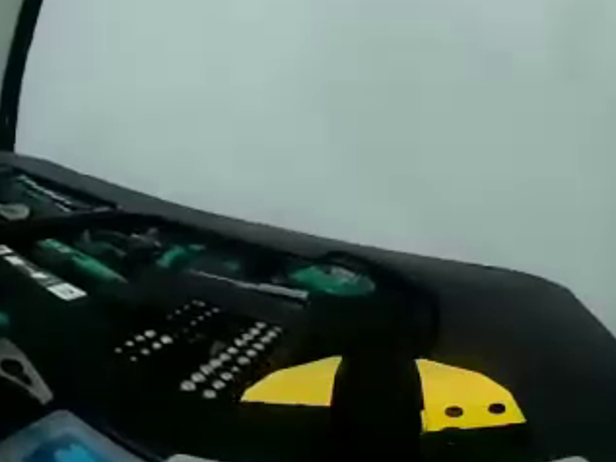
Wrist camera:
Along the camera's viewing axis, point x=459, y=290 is 0.39 metres out.
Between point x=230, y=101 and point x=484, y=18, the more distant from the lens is point x=230, y=101.
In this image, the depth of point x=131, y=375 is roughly 0.15 metres.
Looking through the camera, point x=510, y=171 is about 0.50 metres away.
